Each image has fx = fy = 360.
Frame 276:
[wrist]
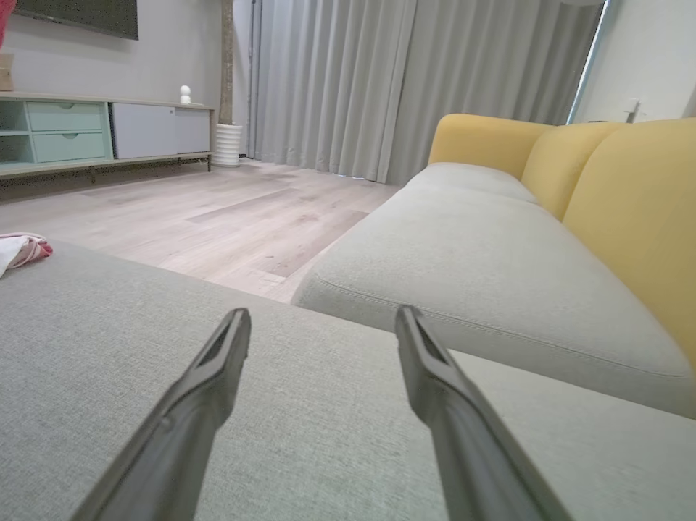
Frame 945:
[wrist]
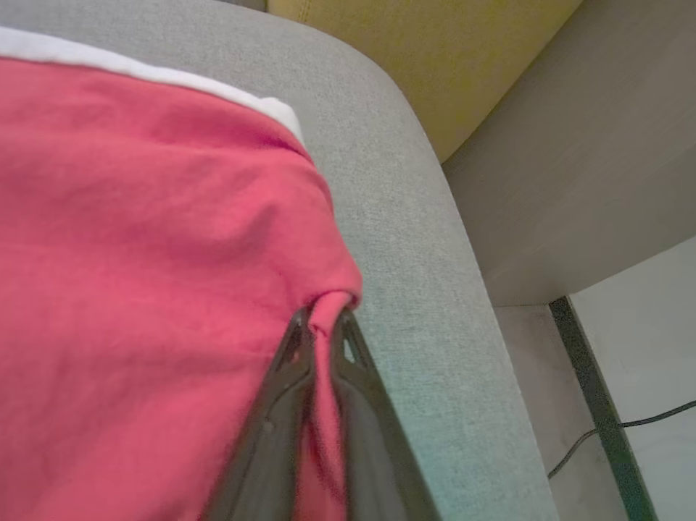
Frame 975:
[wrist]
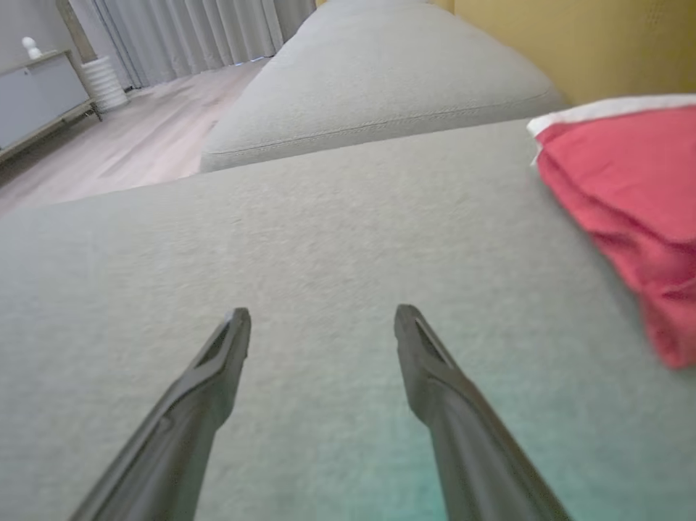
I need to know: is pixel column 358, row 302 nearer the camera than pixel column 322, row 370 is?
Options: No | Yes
No
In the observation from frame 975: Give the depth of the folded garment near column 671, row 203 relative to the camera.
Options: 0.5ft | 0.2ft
0.5ft
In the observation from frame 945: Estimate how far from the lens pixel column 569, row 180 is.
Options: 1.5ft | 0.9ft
1.5ft
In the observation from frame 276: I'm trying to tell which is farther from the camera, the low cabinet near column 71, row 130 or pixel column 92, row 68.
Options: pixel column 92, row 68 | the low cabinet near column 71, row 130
pixel column 92, row 68
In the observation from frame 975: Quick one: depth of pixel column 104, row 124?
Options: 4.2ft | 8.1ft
8.1ft
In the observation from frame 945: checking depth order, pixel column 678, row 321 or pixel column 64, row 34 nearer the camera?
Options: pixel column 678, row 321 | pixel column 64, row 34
pixel column 64, row 34
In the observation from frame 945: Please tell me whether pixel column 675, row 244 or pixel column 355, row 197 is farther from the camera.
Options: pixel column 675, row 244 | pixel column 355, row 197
pixel column 675, row 244
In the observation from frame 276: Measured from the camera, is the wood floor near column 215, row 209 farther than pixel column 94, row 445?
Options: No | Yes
Yes
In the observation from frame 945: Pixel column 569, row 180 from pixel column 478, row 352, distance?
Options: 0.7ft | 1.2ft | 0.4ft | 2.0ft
1.2ft
